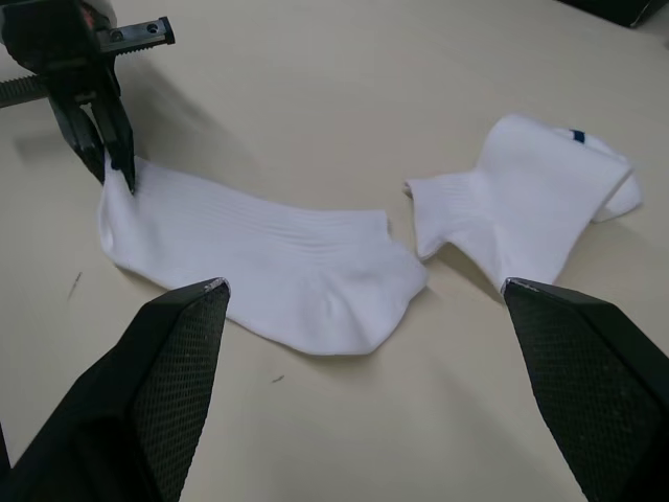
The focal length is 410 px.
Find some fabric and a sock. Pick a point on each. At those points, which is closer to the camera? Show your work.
Fabric: pixel (516, 213), depth ≈ 24.7 cm
Sock: pixel (321, 281), depth ≈ 21.1 cm
Depths: 21.1 < 24.7
Closer: sock
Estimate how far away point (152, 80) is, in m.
0.31
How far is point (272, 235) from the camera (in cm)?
22.8
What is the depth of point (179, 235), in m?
0.22
